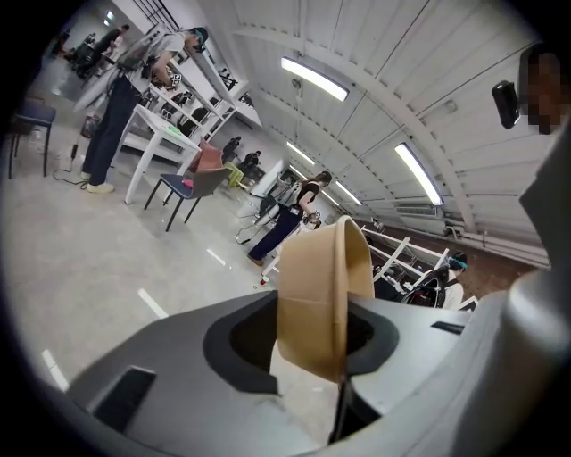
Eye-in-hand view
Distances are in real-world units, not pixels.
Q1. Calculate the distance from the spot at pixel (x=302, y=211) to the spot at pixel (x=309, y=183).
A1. about 35.9 centimetres

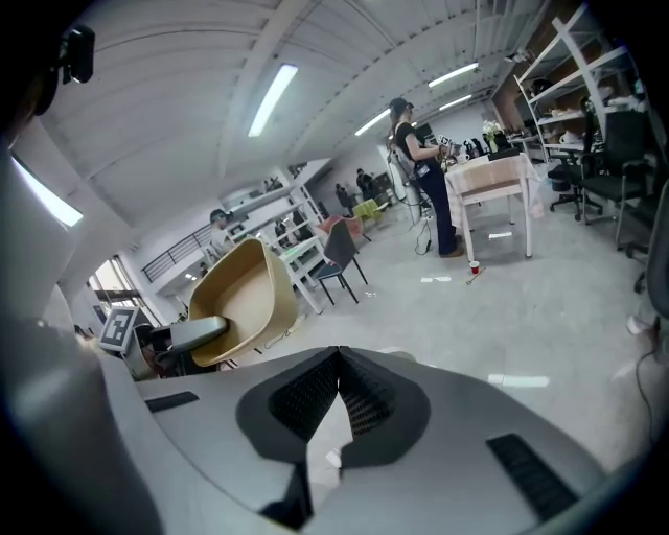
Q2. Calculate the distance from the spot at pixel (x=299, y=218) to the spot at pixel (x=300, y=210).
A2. about 21.2 centimetres

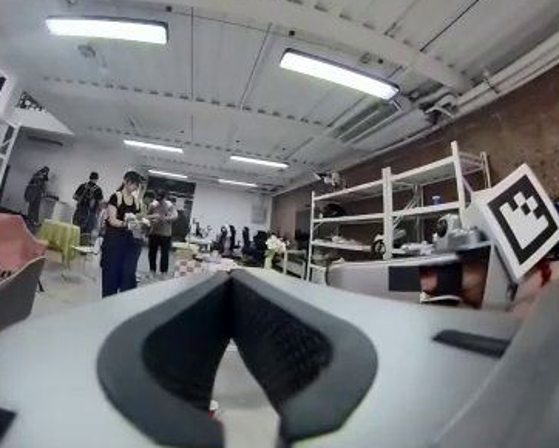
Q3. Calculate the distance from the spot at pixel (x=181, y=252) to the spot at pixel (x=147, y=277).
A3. about 132.4 centimetres

